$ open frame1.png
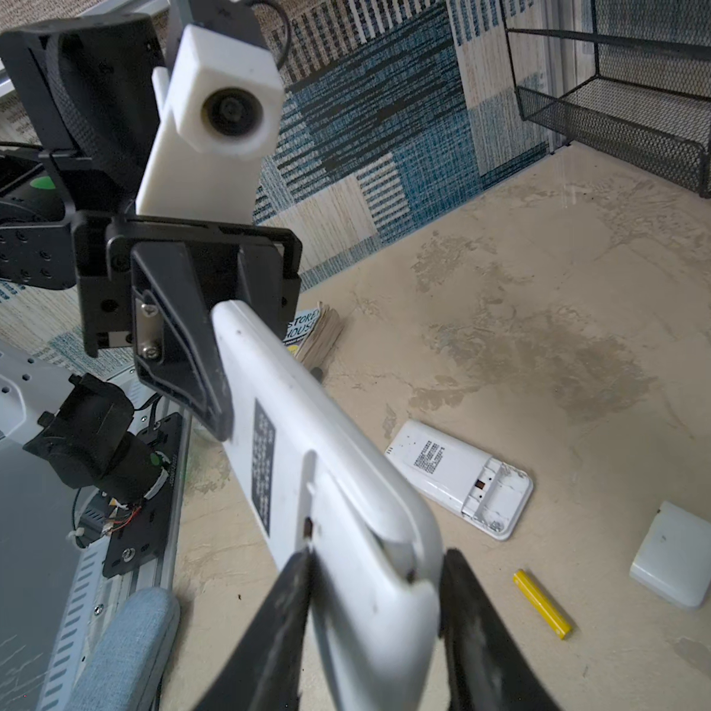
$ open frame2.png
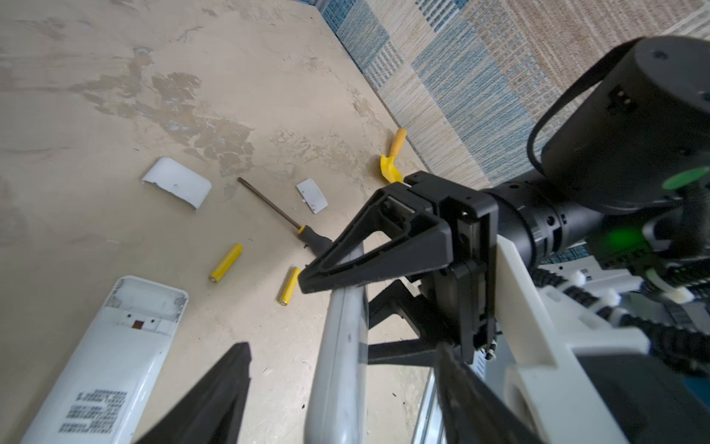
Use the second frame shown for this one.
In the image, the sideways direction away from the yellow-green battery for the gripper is right.
